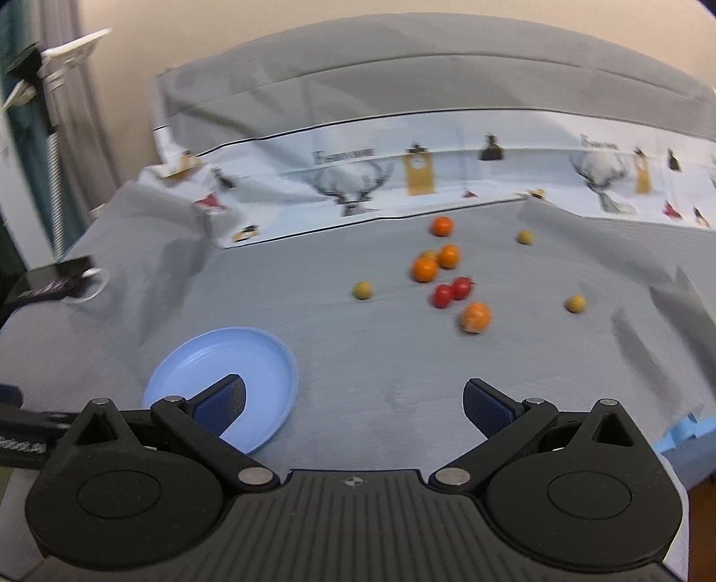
Pixel <243, 194> is at a depth of 705 mm.
Weighing pixel <75, 230> against pixel <347, 363> for camera distance, the nearer is pixel <347, 363>.
The depth offset of pixel <261, 25> relative to pixel <415, 348> is 222 mm.
